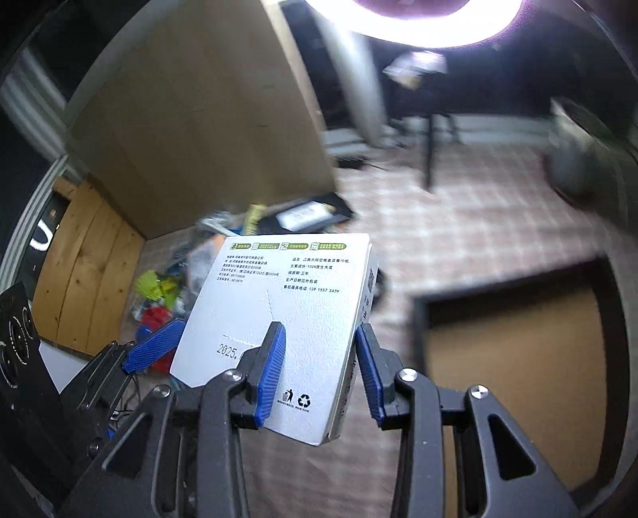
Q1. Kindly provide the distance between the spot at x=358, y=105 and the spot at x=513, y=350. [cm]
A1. 42.8 centimetres

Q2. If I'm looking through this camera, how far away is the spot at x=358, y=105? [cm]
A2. 34.8 centimetres

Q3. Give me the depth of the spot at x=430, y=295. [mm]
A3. 233 millimetres

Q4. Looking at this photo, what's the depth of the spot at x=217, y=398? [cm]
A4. 6.5 centimetres

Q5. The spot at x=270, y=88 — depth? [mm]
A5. 264 millimetres

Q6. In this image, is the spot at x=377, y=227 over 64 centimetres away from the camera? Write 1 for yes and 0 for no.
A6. 0

